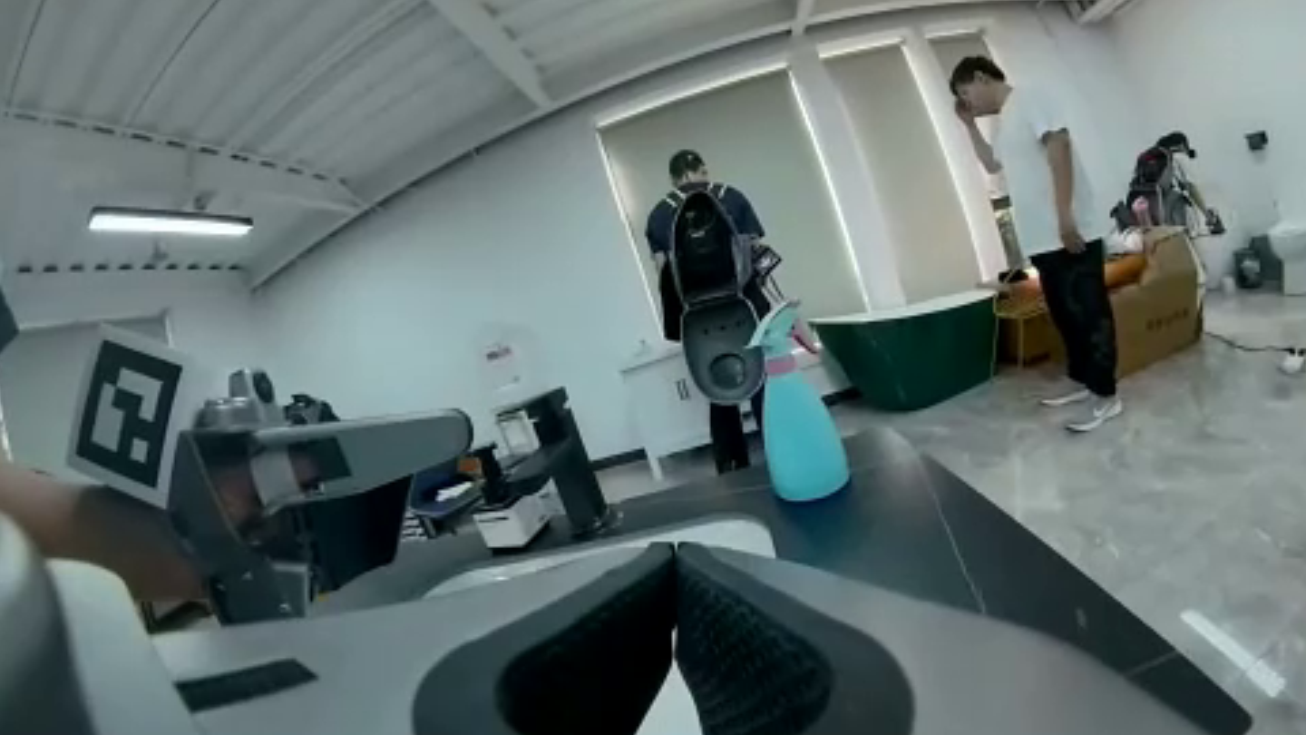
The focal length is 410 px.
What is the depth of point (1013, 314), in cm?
200.5
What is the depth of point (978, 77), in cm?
138.6
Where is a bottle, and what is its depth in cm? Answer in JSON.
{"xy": [804, 445], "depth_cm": 39.8}
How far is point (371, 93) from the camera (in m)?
2.033
